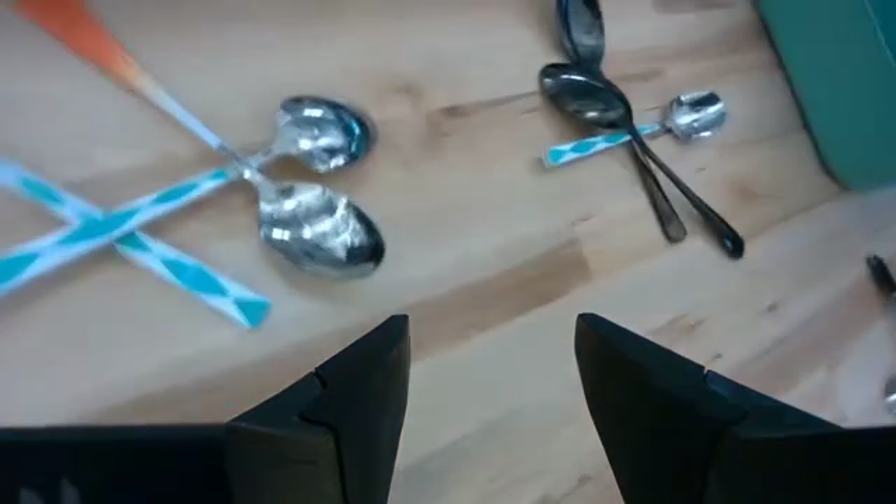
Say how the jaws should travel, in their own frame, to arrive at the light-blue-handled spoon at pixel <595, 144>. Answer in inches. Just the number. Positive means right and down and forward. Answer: [+3.2, -0.9, +8.1]
